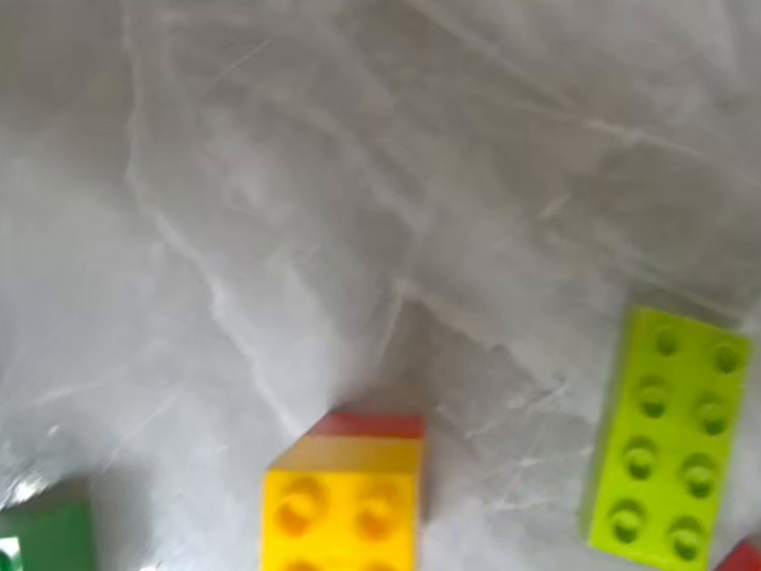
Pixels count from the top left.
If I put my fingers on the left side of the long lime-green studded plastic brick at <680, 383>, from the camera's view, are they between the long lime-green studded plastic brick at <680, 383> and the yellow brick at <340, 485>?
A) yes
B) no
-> A
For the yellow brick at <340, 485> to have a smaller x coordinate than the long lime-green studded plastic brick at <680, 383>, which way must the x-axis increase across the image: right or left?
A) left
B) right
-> B
